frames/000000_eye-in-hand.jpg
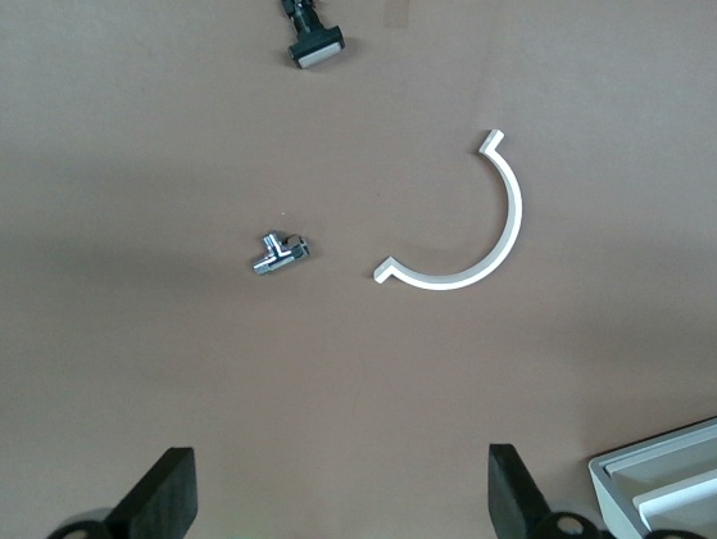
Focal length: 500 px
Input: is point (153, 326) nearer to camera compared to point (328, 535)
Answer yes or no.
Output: Yes
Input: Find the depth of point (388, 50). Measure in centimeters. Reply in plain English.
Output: It's roughly 47.2 cm from the lens.
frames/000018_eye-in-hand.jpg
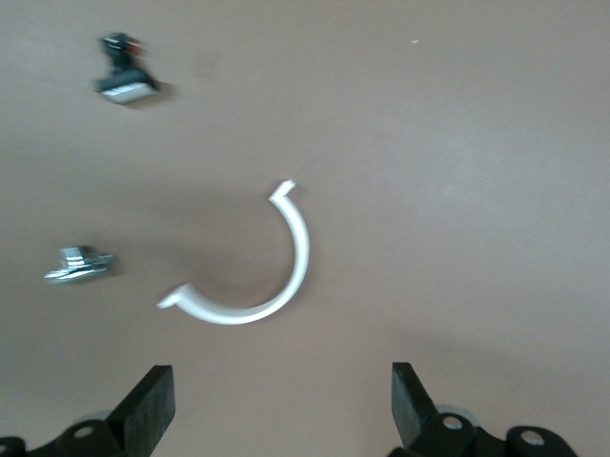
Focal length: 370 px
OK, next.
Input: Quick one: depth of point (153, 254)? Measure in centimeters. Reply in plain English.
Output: Estimated at 41.6 cm.
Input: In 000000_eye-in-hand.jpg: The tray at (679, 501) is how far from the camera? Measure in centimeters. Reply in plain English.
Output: Around 52.1 cm.
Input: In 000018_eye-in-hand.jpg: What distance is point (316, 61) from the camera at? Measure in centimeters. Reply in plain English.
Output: It's roughly 38.1 cm from the lens.
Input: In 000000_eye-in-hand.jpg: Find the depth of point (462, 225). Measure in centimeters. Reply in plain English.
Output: Approximately 52.2 cm.
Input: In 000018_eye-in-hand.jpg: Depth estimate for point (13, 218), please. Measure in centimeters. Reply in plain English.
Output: Approximately 41.0 cm.
